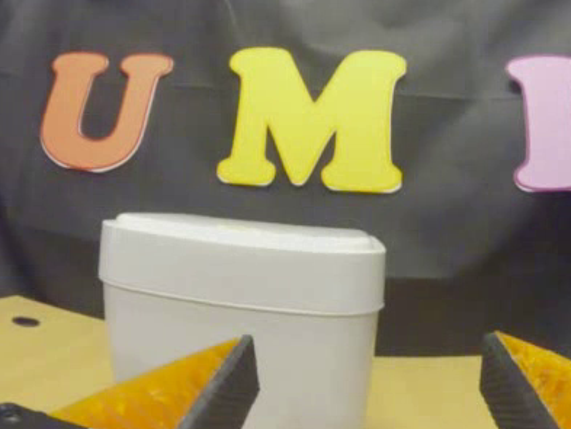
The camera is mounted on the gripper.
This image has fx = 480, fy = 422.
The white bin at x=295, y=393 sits 286 mm from the camera.
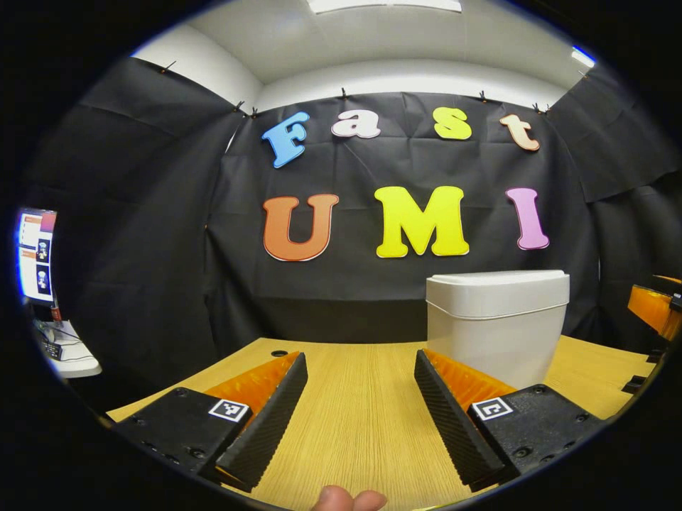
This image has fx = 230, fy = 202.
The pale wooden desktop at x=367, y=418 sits 304 mm from the camera.
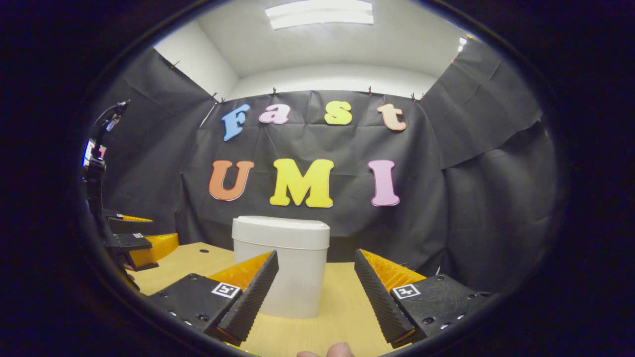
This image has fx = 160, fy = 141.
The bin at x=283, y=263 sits 249 mm from the camera.
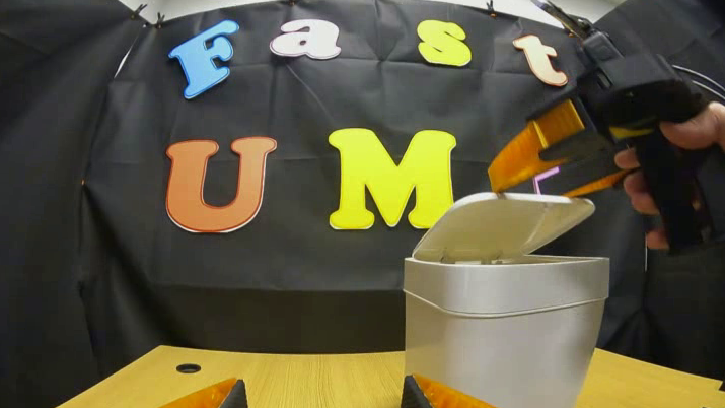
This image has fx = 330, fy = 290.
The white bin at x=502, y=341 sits 227 mm from the camera.
